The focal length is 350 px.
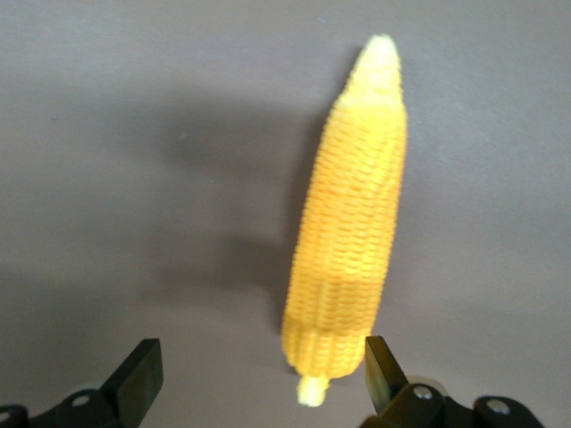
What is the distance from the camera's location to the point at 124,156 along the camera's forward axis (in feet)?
0.686

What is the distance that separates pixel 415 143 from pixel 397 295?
93 mm

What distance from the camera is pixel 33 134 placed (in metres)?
0.211

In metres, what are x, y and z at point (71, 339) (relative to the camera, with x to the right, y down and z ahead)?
(-0.151, 0.089, 0.243)

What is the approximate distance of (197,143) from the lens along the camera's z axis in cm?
20.4

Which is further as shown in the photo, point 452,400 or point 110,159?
point 110,159

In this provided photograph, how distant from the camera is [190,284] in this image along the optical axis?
0.225 metres

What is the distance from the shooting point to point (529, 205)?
195 mm

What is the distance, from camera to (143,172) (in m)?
0.210

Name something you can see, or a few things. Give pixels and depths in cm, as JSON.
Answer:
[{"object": "corn", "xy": [351, 242], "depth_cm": 16.6}]

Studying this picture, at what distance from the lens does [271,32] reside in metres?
0.186

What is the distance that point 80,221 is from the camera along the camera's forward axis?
0.221 m

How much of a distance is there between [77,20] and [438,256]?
0.814 feet

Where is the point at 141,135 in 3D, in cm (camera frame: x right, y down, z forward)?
(-8.6, -4.7, 20.5)

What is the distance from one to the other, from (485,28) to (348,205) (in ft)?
0.390

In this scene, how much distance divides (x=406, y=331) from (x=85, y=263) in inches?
8.45

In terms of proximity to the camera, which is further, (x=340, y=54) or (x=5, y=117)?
(x=5, y=117)
